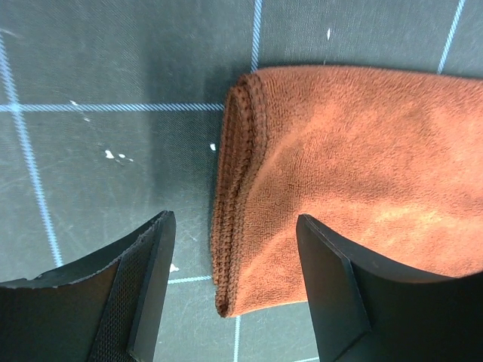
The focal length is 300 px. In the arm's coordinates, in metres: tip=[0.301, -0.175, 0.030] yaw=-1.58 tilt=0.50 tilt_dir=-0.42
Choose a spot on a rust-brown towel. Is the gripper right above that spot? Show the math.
Rust-brown towel: pixel (373, 151)
Where the gripper would land: (234, 216)
Error right in the image ≈ 0.075 m
Error up in the image ≈ 0.030 m
Image right, in the arm's axes = (cos(yaw), sin(yaw)) = (cos(-1.58), sin(-1.58)) = (-0.009, -1.000)
Image up, in the arm's axes = (-sin(yaw), cos(yaw)) = (1.000, -0.009)
Move = error right × image right + error up × image up = 0.075 × (-0.009, -1.000) + 0.030 × (1.000, -0.009) = (0.029, -0.075) m
Target = tip + move = (0.301, -0.175) + (0.029, -0.075) = (0.330, -0.250) m
Distance to move = √(0.029² + (-0.075)²) = 0.080 m
Lined up (within 0.02 m)? 0.080 ≥ 0.02, so no
